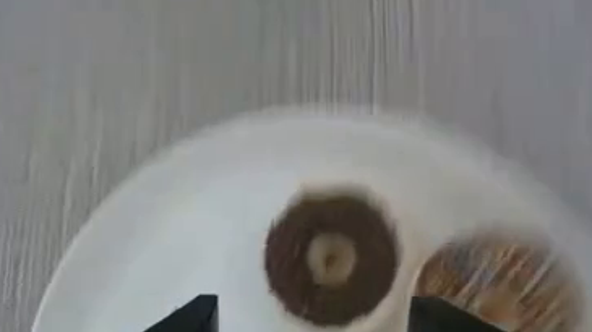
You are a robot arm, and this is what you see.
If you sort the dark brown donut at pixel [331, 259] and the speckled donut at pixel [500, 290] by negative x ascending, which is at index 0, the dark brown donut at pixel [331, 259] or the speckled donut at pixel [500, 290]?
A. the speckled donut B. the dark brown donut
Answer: A.
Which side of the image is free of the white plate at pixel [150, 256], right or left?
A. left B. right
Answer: B.
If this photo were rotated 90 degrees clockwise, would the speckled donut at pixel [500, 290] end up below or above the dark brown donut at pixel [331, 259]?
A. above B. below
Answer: B.
